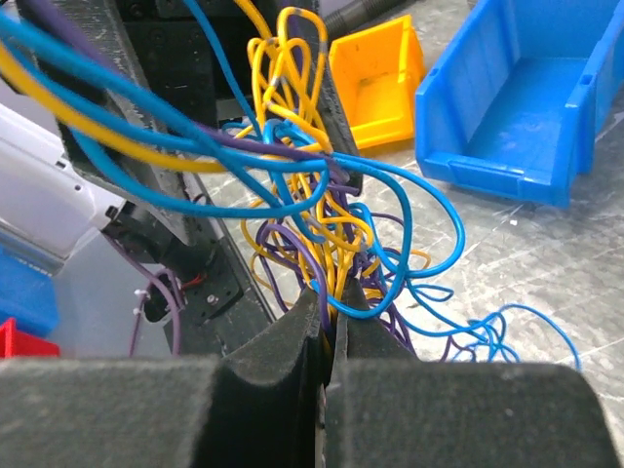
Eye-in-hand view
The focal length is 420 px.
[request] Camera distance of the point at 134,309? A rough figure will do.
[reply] 61 cm
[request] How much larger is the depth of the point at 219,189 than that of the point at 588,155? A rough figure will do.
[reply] 32 cm
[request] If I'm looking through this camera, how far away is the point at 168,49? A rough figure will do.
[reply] 17 cm
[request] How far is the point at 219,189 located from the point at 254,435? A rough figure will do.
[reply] 67 cm
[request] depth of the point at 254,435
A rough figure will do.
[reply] 5 cm
